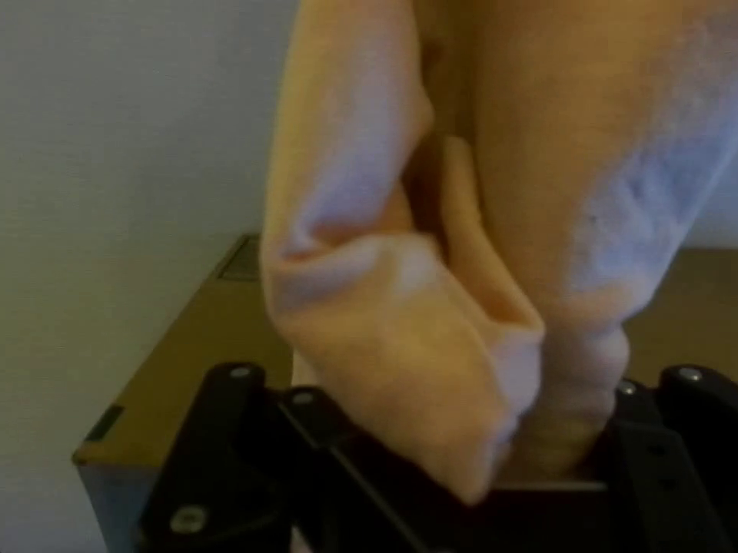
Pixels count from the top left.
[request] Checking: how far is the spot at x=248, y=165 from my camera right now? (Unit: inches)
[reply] 18.3 inches.
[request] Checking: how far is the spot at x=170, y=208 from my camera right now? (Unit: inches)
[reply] 19.4 inches.
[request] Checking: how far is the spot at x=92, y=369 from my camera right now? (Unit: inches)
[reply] 23.6 inches.
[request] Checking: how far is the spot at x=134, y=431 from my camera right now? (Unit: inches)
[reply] 10.7 inches.
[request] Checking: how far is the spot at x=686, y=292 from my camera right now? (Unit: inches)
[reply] 15.2 inches.
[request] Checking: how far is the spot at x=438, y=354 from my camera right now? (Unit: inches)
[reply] 4.4 inches.
